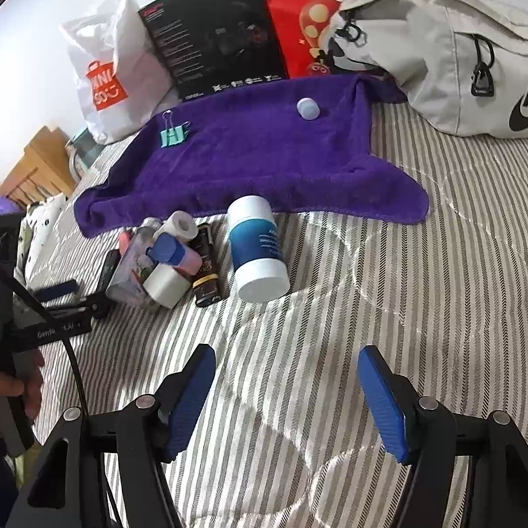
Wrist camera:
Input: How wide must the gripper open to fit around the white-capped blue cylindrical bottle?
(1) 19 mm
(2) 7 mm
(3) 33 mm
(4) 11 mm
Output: (3)
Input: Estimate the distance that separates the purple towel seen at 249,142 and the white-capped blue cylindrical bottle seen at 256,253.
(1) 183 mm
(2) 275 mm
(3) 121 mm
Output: (1)
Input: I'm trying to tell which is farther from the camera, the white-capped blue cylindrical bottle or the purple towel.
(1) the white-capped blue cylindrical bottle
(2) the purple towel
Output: (2)
